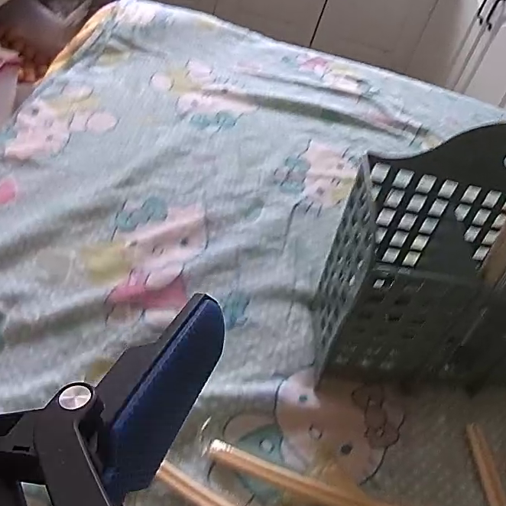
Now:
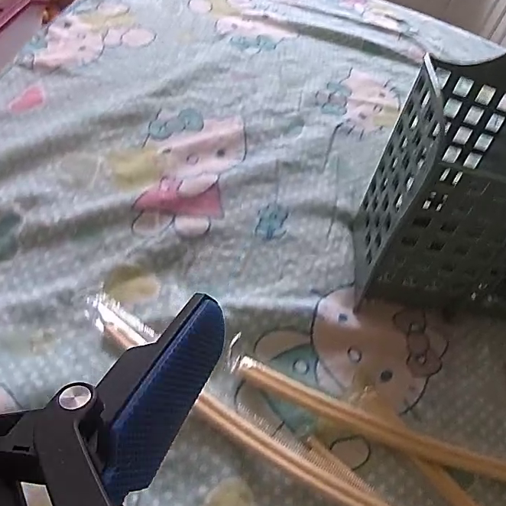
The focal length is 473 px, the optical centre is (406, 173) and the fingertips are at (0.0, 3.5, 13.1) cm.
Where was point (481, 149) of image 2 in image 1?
[427, 232]
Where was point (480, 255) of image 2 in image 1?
[427, 337]
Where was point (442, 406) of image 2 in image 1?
[400, 474]
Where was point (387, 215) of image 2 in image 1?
[337, 303]
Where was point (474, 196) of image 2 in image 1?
[412, 291]
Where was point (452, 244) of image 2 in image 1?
[399, 330]
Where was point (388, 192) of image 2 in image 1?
[337, 281]
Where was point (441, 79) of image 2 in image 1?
[380, 173]
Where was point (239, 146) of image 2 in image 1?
[201, 234]
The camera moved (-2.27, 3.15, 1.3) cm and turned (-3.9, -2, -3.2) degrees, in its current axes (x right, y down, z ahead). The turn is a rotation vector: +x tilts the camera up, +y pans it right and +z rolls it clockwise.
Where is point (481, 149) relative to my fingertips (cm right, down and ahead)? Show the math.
In image 1: (427, 232)
Lens distortion: small
With the camera's turn undone = (427, 232) rotated by (3.9, 2, 3.2) degrees = (441, 201)
Disparity in y = 201 - 149 = 52 px
Pixels from centre = 201 - 173 = 28 px
Depth = (focal length * move down - pixels from centre * move ahead) / disparity = (473 * 3.15 - 28 * 1.3) / 52 = (1489.95 - 36.4) / 52 = 1453.55 / 52 = 28.0 cm
Right of the camera = (x - centre x) * depth / focal length = (481 - 406) * 28.0 / 473 = 4.4 cm
Down from the camera = (y - centre y) * depth / focal length = (149 - 173) * 28.0 / 473 = -1.4 cm
From the fingertips = (right, down, depth) - fingertips = (4.4, -1.4, 28.0) - (0.0, 3.5, 13.1) = (4.4, -4.9, 14.9) cm
Would closing now pinch that exact spot? no
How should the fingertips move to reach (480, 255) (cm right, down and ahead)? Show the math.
In image 1: (427, 337)
Lens distortion: too large to triangulate
Depth ≈ 24.0 cm
Right of the camera = (x - centre x) * depth / focal length = (480 - 406) * 24.0 / 473 = 3.8 cm
Down from the camera = (y - centre y) * depth / focal length = (255 - 173) * 24.0 / 473 = 4.2 cm
From the fingertips = (right, down, depth) - fingertips = (3.8, 4.2, 24.0) - (0.0, 3.5, 13.1) = (3.8, 0.7, 10.9) cm
Would closing now pinch that exact spot? no
